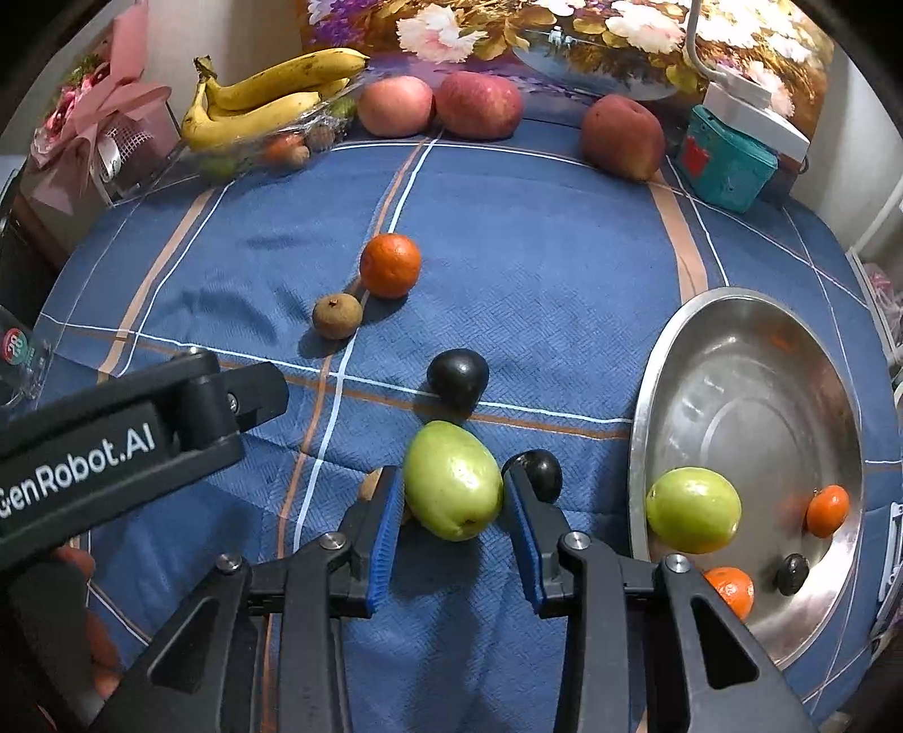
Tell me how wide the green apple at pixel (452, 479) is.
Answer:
4.2 centimetres
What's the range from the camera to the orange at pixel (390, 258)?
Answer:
16.5 centimetres
